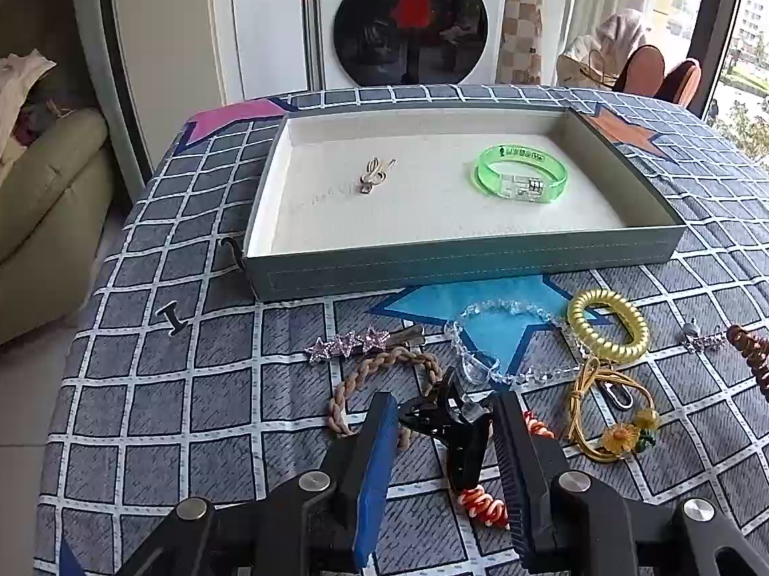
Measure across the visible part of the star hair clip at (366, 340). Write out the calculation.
Physical size ~ 6.3 cm
Edge pixels: (306, 351), (423, 330)
Size in pixels = sqrt((423 - 306)**2 + (351 - 330)**2) = 119 px
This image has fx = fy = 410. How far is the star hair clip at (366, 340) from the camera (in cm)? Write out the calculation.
Depth = focal length * physical size / size in pixels = 410 * 6.3 / 119 = 21.7 cm
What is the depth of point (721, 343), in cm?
22.9
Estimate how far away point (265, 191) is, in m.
0.264
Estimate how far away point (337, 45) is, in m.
1.073
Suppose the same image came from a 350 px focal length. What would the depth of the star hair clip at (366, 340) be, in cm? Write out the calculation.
Depth = focal length * physical size / size in pixels = 350 * 6.3 / 119 = 18.5 cm
